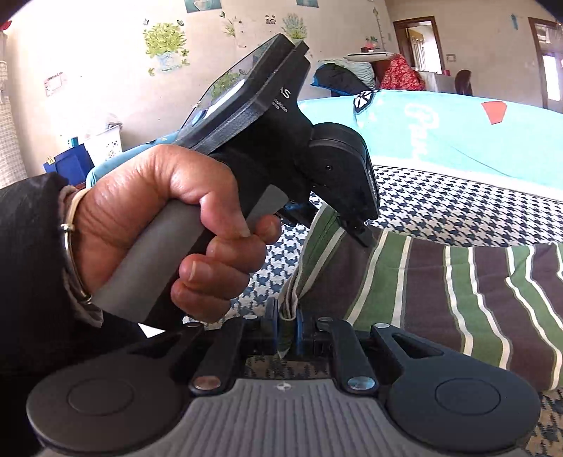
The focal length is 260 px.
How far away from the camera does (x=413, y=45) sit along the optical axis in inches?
122.77

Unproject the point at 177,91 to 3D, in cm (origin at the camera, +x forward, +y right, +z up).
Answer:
(153.1, -75.6, 109.2)

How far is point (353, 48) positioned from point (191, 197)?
318.3 cm

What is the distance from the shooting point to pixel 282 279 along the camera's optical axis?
11.22 inches

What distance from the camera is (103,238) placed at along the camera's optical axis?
0.365ft

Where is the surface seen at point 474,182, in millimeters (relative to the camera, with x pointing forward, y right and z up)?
(391, 362, 117)

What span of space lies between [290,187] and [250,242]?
6.9 centimetres

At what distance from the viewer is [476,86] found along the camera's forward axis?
260.7 centimetres

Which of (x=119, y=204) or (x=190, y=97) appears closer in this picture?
(x=119, y=204)

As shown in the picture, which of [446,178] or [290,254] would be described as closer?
[290,254]

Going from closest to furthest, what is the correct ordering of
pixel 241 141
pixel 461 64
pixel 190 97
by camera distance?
pixel 241 141, pixel 190 97, pixel 461 64

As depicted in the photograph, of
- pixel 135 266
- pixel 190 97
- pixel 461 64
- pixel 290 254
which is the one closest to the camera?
pixel 135 266

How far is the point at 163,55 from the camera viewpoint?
4.471 ft

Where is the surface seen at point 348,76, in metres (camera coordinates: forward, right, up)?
(1.764, 0.525, 1.359)

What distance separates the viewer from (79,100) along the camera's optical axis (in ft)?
3.714

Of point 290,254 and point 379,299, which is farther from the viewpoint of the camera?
point 290,254

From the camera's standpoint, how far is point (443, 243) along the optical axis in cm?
27.8

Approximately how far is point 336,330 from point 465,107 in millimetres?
563

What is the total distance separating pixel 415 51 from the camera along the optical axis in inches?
124.41

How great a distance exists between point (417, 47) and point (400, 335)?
505.1cm

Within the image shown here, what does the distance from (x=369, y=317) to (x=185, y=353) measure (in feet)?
0.498

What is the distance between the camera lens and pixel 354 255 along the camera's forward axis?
0.853ft

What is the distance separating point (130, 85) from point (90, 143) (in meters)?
0.613
